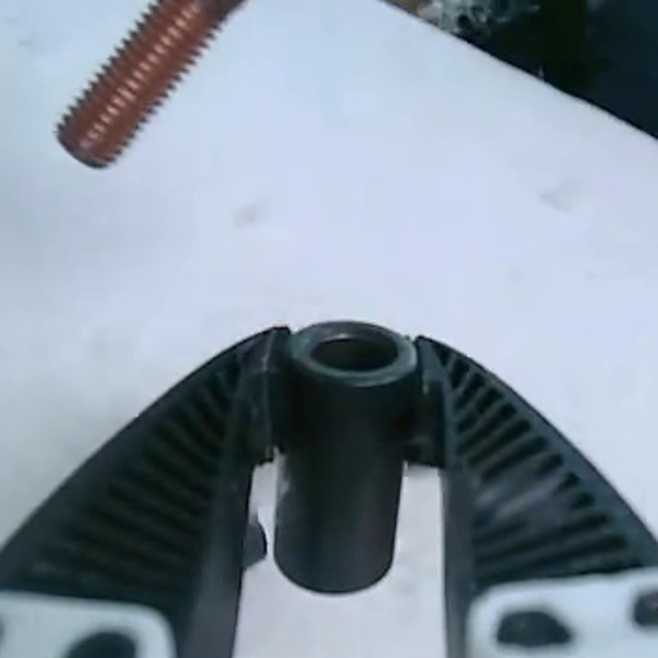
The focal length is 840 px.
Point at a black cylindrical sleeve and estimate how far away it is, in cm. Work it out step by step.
Position in the image: (343, 483)
Opposite edges: (335, 591), (357, 325)
Apparent size = sqrt((357 - 335)**2 + (591 - 325)**2) = 267 px
Actual size ~ 4.3 cm
Depth = focal length * actual size / apparent size = 840 * 4.3 / 267 = 13.5 cm
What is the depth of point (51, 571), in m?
0.08
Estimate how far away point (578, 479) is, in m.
0.10
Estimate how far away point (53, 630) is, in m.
0.07
